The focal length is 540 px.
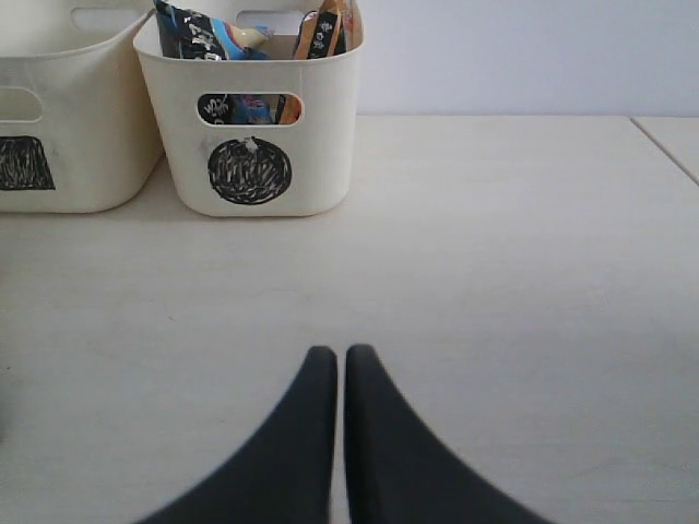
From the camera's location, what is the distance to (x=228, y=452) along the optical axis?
0.958 feet

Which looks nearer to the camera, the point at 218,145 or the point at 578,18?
the point at 218,145

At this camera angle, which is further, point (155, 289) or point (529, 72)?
point (529, 72)

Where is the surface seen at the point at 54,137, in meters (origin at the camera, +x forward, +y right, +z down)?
(0.423, -0.228, -0.080)

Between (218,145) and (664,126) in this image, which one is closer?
(218,145)

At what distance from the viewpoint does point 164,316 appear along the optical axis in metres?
0.378

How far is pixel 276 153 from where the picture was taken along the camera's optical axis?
42.9cm

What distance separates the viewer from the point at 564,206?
0.498 meters

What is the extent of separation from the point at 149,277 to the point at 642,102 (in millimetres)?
598

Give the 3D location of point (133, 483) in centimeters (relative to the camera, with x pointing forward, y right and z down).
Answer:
(27.7, -10.9, 12.4)

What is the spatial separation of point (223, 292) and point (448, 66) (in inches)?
15.57

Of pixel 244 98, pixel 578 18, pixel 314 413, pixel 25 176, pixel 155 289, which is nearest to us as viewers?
pixel 314 413

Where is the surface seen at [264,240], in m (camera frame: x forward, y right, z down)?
(0.451, -0.070, 0.000)

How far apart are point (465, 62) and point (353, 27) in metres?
0.208

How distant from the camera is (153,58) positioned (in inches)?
15.17

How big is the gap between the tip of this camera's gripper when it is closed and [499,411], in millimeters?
225

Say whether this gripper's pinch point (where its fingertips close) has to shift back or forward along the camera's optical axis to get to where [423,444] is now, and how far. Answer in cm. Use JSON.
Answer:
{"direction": "back", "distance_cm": 4.2}

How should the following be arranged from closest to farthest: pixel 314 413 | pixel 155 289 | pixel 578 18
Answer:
pixel 314 413
pixel 155 289
pixel 578 18

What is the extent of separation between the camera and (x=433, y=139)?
613 mm

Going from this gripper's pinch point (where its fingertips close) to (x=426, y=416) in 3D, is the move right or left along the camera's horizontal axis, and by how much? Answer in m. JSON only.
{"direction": "right", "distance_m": 0.046}

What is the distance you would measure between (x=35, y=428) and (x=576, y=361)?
1.064 feet

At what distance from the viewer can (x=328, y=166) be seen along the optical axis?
1.484 feet

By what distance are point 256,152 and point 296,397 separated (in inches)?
14.00

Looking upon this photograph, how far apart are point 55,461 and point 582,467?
0.914 ft

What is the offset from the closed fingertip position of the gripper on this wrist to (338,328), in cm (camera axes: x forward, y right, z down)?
(24.9, -0.6, 2.8)

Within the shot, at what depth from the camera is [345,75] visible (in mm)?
408

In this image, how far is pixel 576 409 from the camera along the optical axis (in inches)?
12.49
